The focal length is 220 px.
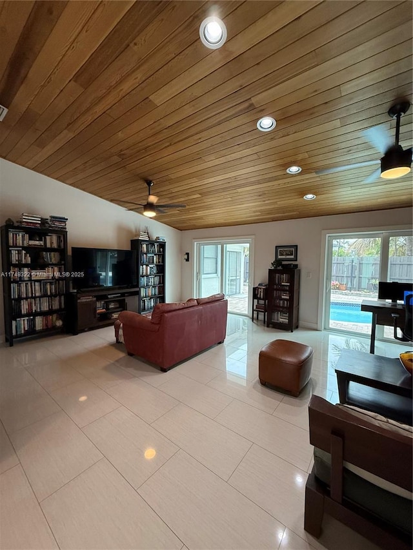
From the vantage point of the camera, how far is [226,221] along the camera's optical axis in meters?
5.54

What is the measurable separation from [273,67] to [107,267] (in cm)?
436

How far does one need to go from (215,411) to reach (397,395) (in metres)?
1.63

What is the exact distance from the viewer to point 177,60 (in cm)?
169

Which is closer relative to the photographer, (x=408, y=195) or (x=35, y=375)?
(x=35, y=375)

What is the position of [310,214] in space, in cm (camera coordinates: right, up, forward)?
(212, 123, 449)

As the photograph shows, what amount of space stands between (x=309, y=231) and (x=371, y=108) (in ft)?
9.38

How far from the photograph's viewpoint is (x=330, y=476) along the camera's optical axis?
1.06 m

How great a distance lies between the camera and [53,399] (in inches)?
89.0

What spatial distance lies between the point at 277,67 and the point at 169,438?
3006 mm

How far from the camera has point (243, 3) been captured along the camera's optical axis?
52.0 inches

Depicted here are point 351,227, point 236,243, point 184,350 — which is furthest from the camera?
point 236,243

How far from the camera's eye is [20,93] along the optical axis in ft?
7.36

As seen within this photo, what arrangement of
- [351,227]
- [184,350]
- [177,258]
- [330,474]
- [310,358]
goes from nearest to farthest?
1. [330,474]
2. [310,358]
3. [184,350]
4. [351,227]
5. [177,258]

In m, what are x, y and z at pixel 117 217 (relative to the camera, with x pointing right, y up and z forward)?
(-2.13, 1.38, 5.30)

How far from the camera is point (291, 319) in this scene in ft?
15.0

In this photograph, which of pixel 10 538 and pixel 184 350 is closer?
pixel 10 538

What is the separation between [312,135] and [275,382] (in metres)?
2.68

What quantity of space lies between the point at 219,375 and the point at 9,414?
83.4 inches

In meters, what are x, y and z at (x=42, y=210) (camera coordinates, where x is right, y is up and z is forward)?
(-3.11, 1.22, 4.18)

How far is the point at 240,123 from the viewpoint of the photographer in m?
2.27

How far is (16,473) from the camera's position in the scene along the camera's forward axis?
1.49 metres

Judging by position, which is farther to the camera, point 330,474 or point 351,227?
point 351,227
